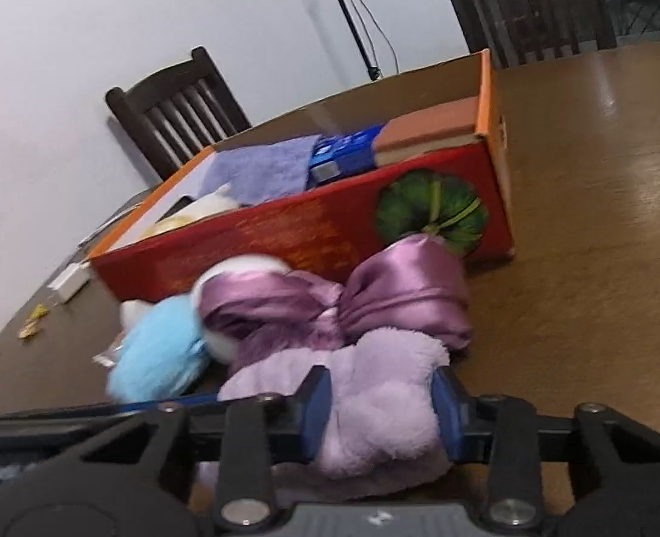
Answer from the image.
For this image, determine the depth of the spot at pixel column 101, row 296.
a. 16.8cm
b. 34.2cm
c. 48.8cm
d. 24.0cm
-> c
What's the 3D distance the spot at pixel column 217, row 59 to the spot at pixel column 134, row 375?
a. 123.0cm
b. 60.5cm
-> a
How much extra distance from the camera does the spot at pixel column 134, row 375 have compared with the spot at pixel column 641, row 293?
a. 12.8cm
b. 8.3cm
-> b
Guess how far the spot at pixel column 528, row 45 is from the lens.
a. 71.7cm
b. 105.1cm
-> b
How far is the spot at pixel column 528, row 45 from the spot at pixel column 533, row 250?
a. 110.7cm
b. 53.0cm
-> a
How far would I have to move to get from the spot at pixel column 11, row 259 to the spot at pixel column 641, row 293 in a straight line?
a. 128.7cm
b. 89.0cm
-> b
Which is farther out, the spot at pixel column 11, row 259 or the spot at pixel column 533, row 250?
a. the spot at pixel column 11, row 259
b. the spot at pixel column 533, row 250
-> a
